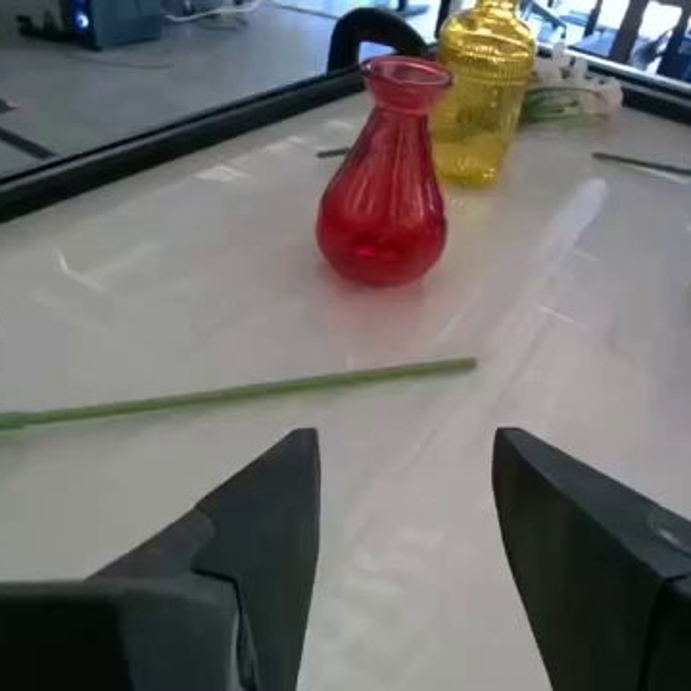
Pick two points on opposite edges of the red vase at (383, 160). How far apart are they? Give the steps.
Real size ≈ 10.4 cm
Endpoints: (379, 285), (387, 57)
Apparent size = √((387 − 379)² + (285 − 57)²) = 228 px
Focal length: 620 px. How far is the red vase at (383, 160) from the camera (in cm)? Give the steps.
Depth = focal length × real size / apparent size = 620 × 10.4 / 228 = 28.3 cm
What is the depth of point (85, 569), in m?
0.196
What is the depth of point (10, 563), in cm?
19.4
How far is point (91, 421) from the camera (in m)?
0.242
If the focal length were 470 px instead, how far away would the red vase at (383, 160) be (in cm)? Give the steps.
Depth = focal length × real size / apparent size = 470 × 10.4 / 228 = 21.4 cm
